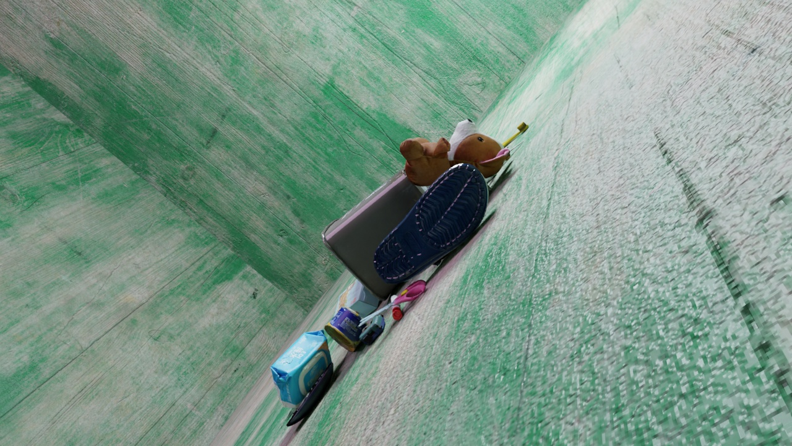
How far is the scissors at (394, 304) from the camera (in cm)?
92.9
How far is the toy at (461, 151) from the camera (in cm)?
106.7
